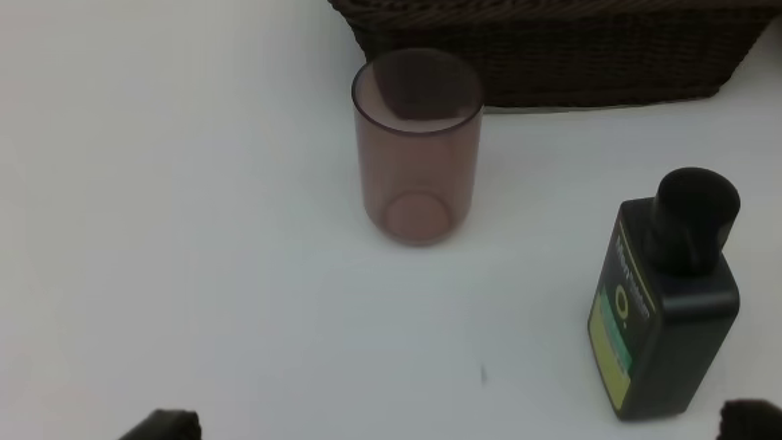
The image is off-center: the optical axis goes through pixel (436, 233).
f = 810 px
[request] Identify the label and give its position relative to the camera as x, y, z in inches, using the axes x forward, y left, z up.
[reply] 14.7, -3.4, -1.4
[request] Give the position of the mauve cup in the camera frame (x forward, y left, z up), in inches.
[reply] 17.2, 0.4, 2.9
